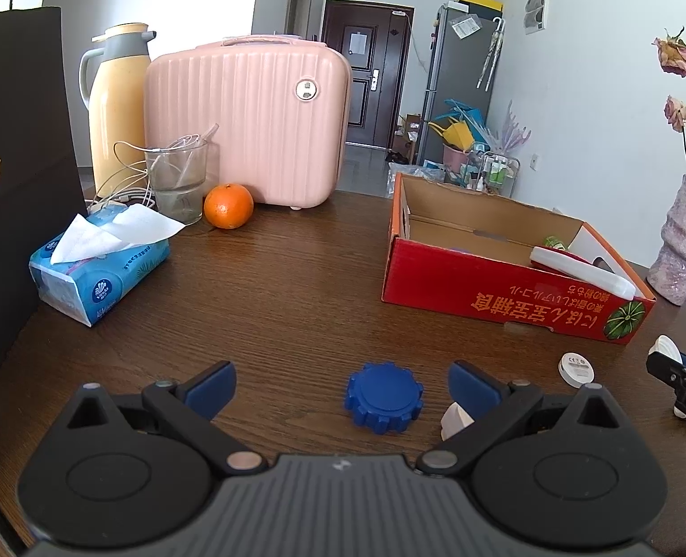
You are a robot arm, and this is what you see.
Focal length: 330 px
[request] Tell me the distance from the camera to the blue gear-shaped lid near (383, 404). Answer in m.
[reply] 0.204 meters
[request] Work out how far the tabletop near (278, 297) is from the camera's viewpoint. Answer in m.
[reply] 0.310 meters
[request] What's the distance from my viewpoint to the surface at (545, 380)? Answer in m.
[reply] 0.250 meters
[request] From where this photo was taken, how far away is the surface at (367, 199)? Answer in m.
[reply] 0.550 meters
